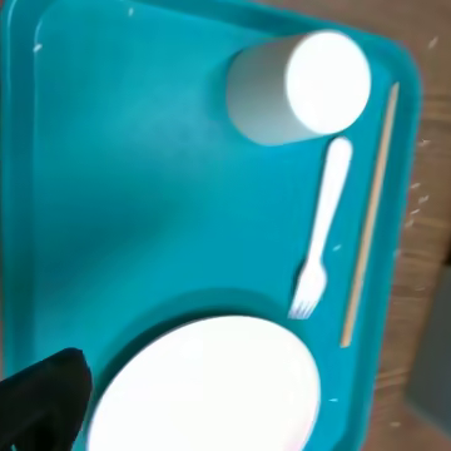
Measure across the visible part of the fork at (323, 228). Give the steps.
Real size ≈ 16.0 cm
Endpoints: (303, 318), (345, 137)
Size in the image = √((345 - 303)² + (318 - 137)²) = 186 px
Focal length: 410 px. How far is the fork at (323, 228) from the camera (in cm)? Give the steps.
Depth = focal length · real size / size in the image = 410 · 16.0 / 186 = 35.3 cm
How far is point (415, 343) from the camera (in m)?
0.435
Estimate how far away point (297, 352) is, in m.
0.344
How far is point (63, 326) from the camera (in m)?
0.281
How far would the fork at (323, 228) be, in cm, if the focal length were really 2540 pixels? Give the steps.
Depth = focal length · real size / size in the image = 2540 · 16.0 / 186 = 218.5 cm
